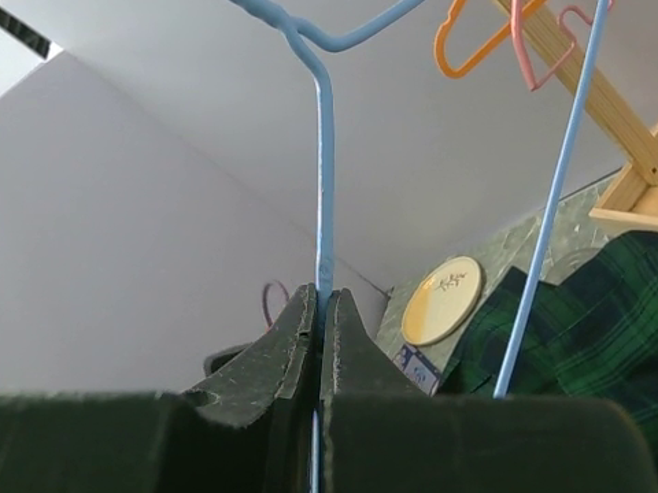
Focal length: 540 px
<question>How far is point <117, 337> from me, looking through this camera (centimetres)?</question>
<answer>95 cm or so.</answer>
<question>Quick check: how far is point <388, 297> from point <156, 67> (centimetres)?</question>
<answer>About 75 cm apart.</answer>
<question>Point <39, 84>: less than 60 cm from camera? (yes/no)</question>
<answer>no</answer>
